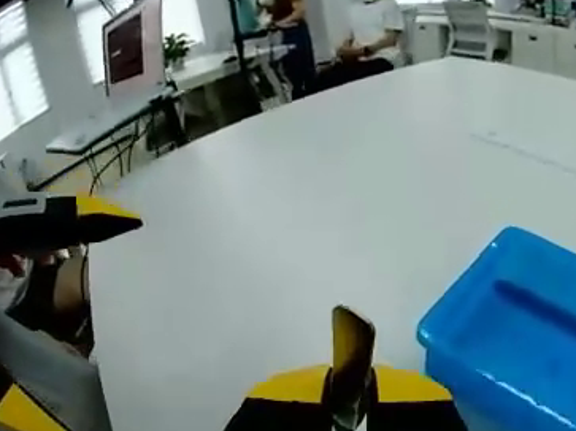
**Find out if the spot at pixel (353, 263) is farther than 10 cm from the camera**
Yep

**What is the depth value of the container @ (559, 346) (centimeters)? Round it. Digits only.**
17

**Checking: how far is the container @ (559, 346) from the spot at pixel (192, 160) (centimeters)? Round it. Digits only.**
62

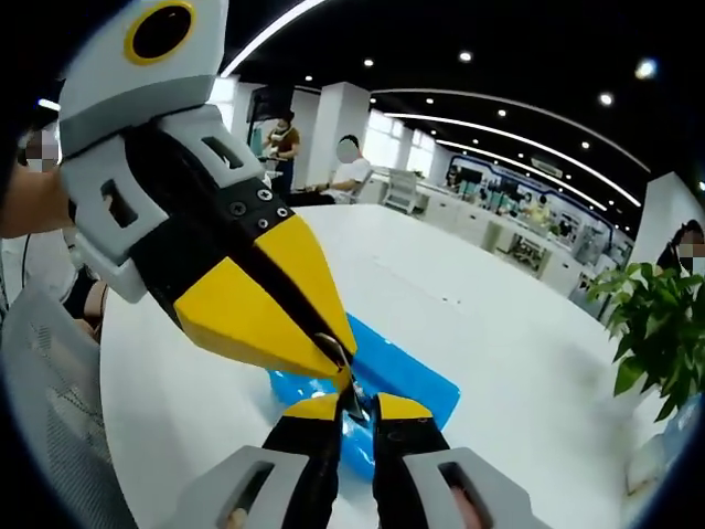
**Find out if the blue container @ (414, 380) is farther than 13 cm from the camera**
Yep

**What is the depth value of the tweezers @ (354, 398) (centimeters)? Round it. Digits only.**
8

**Checking: how far is the tweezers @ (354, 398) from the spot at pixel (548, 249) (centimeters)? Round it. Digits only.**
273

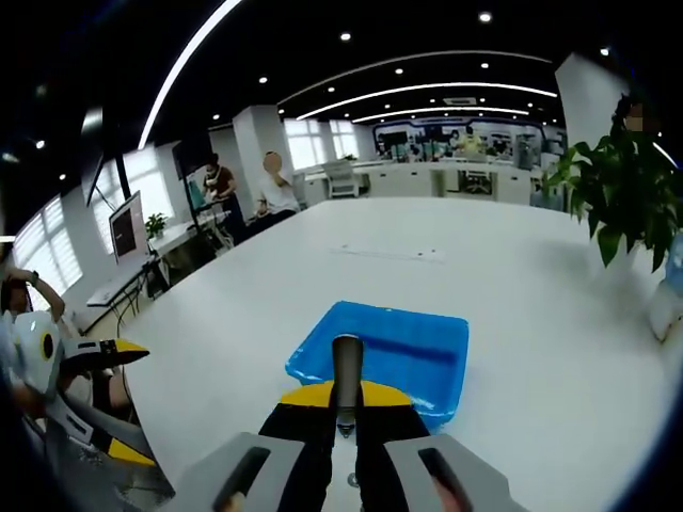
**Find out if the spot at pixel (492, 409) is farther than 30 cm from the camera**
Nope

**What is the depth value of the spot at pixel (207, 381) (centimeters)? Round it. Digits only.**
26

**Checking: how far is the spot at pixel (441, 326) from the spot at pixel (492, 409) (centimeters)? Round it. Digits only.**
12

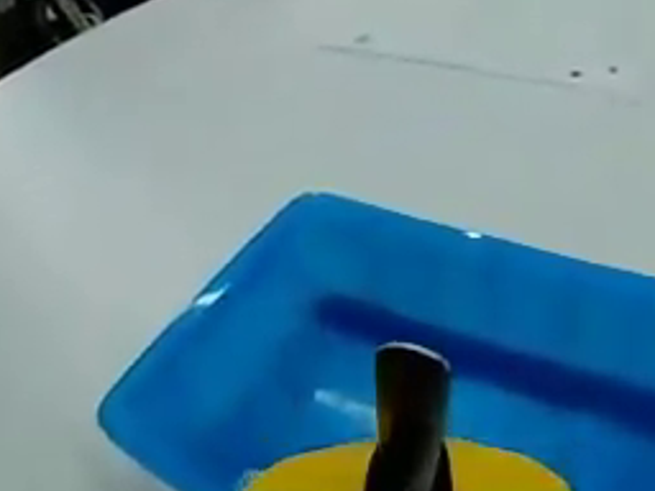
**Find out if the container @ (528, 359) is farther than 30 cm from the camera**
Nope

**What is the depth value of the spot at pixel (589, 95) (centimeters)? Round it. Digits only.**
35

**Checking: how far is the container @ (528, 359) from the spot at pixel (589, 95) (centimeters)? Round it. Digits only.**
24

